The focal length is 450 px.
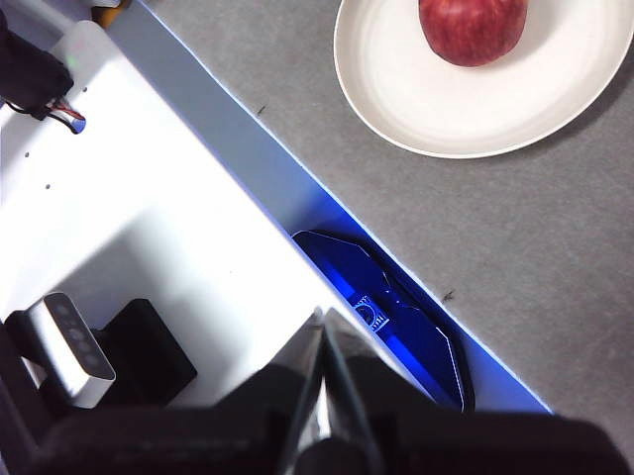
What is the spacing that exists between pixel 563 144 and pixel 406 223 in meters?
0.117

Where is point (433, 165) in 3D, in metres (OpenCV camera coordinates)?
(0.080, -0.052, 0.331)

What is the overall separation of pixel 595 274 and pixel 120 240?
1.230 ft

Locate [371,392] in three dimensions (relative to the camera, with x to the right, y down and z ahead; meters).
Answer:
(0.009, 0.030, 0.085)

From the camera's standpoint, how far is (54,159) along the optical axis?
1.470ft

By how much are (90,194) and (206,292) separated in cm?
16.2

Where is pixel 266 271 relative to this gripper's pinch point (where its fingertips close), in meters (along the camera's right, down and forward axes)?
(-0.046, 0.003, 0.222)

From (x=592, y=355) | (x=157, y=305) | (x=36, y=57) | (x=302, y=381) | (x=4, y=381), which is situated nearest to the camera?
(x=302, y=381)

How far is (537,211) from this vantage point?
0.303 m

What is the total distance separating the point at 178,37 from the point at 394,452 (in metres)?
0.449

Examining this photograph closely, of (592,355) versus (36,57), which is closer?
(592,355)

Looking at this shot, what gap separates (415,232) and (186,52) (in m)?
0.275

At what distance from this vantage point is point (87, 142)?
440 mm

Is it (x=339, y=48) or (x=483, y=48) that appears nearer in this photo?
(x=483, y=48)

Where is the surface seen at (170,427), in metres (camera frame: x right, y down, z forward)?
(-0.019, 0.023, 0.054)

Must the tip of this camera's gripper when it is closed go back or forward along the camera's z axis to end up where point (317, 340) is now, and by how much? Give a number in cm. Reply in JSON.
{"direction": "back", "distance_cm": 2.5}

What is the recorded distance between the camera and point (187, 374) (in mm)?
355

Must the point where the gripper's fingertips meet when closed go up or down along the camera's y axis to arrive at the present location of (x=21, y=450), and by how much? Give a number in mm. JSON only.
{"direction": "down", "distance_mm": 116}

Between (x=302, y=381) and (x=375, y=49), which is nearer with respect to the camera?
(x=302, y=381)

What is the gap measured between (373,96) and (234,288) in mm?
187

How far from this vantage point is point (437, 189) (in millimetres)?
327

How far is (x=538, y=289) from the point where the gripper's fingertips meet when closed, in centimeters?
21.4

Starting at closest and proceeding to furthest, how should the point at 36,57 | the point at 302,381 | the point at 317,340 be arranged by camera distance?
1. the point at 302,381
2. the point at 317,340
3. the point at 36,57

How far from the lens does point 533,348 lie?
290 mm

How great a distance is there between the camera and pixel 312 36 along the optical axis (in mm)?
380

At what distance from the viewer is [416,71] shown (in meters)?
0.342

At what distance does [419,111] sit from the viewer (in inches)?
13.20
